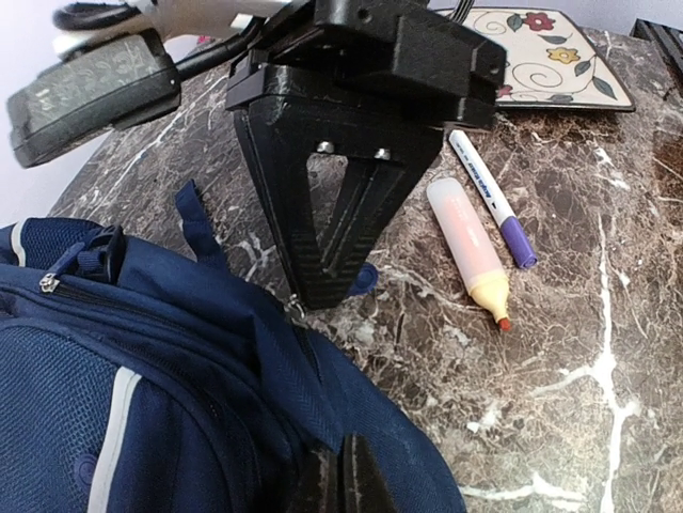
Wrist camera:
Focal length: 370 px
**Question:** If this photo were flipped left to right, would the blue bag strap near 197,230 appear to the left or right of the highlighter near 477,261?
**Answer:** right

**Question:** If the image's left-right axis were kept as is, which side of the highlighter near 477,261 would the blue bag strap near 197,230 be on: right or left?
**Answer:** left

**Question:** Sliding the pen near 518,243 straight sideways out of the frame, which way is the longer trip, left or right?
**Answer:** left

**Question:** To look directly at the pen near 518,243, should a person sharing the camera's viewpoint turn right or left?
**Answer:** right

